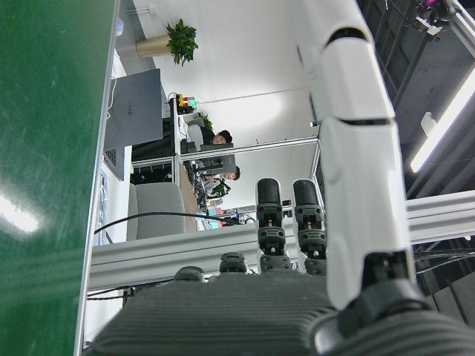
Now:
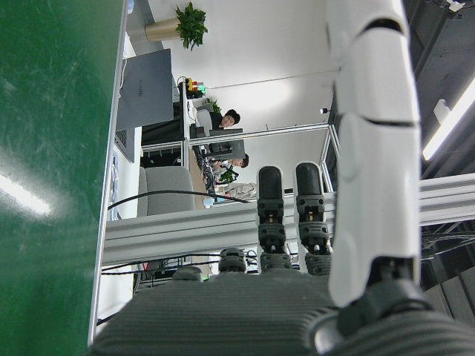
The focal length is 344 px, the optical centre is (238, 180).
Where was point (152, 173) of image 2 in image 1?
[142, 190]
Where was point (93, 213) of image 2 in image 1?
[80, 242]
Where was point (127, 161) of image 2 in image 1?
[116, 179]
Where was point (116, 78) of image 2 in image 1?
[103, 105]
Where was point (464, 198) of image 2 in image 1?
[446, 217]
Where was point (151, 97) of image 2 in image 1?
[140, 116]
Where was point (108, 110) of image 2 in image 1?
[96, 138]
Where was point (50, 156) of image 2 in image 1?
[36, 189]
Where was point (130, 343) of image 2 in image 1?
on the gripper
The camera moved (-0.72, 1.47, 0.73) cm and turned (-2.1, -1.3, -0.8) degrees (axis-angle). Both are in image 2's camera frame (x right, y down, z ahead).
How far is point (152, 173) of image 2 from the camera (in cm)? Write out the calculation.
In image 1: (142, 190)
Lens distortion: small
With the camera's turn undone = (142, 190) rotated by (2.1, 1.3, 0.8) degrees = (150, 176)
Parallax in y = 176 - 173 = 3 px, too small to triangulate
Depth by eye ≈ 189.3 cm
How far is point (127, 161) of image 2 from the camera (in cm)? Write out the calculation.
In image 1: (116, 179)
Lens distortion: small
With the camera's turn undone = (116, 179) rotated by (2.1, 1.3, 0.8) degrees = (125, 165)
Parallax in y = 165 - 161 = 4 px, too small to triangulate
Depth by eye ≈ 126.0 cm
